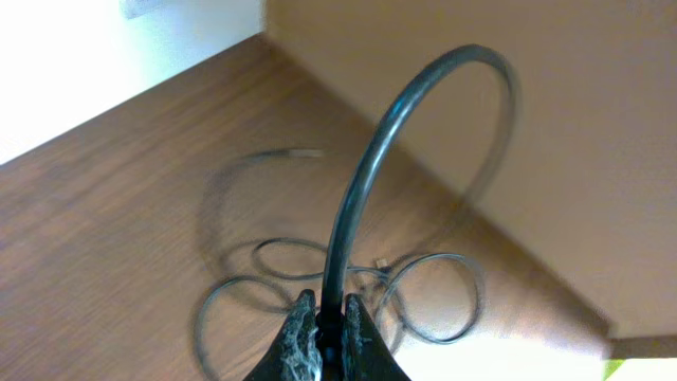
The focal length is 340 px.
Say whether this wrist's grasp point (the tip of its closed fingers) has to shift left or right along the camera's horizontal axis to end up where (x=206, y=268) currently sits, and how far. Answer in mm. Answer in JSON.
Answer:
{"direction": "left", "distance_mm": 172}

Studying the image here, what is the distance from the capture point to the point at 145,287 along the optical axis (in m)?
0.429

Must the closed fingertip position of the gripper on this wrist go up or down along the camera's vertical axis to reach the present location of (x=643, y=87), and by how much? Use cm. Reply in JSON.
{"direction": "up", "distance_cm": 13.8}

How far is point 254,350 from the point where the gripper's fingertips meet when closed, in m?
0.380

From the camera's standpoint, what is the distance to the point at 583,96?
0.391 meters

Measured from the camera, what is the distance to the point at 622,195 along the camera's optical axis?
0.421 m

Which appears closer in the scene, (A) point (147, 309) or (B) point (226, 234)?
(A) point (147, 309)

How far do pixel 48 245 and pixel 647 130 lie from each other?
27.93 inches

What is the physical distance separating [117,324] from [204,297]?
9.9cm

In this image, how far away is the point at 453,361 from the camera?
472 millimetres

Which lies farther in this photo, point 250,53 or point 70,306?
point 250,53

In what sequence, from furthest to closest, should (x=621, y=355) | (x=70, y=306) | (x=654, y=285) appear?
(x=621, y=355), (x=654, y=285), (x=70, y=306)

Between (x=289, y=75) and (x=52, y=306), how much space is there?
0.511 meters

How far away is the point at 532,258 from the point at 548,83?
0.975 ft

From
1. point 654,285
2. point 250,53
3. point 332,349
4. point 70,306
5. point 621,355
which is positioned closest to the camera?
point 332,349

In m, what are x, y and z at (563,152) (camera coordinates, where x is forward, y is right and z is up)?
(0.444, 0.297, 0.047)

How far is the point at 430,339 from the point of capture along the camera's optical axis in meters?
0.481

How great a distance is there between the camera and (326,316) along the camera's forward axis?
8.5 cm

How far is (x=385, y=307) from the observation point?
488mm

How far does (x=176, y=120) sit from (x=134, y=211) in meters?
0.168

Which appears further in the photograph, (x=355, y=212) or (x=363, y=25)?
(x=363, y=25)

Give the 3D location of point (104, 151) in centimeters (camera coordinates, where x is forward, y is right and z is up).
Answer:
(50.2, -34.1, 5.5)

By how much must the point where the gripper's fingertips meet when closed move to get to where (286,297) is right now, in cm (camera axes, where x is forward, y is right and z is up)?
(36.8, -6.6, -11.2)

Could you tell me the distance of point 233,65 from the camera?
647 mm

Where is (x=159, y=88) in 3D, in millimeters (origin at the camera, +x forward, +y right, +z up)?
(579, -299, 171)

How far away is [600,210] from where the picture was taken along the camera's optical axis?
1.482ft

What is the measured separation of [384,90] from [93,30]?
42.0 centimetres
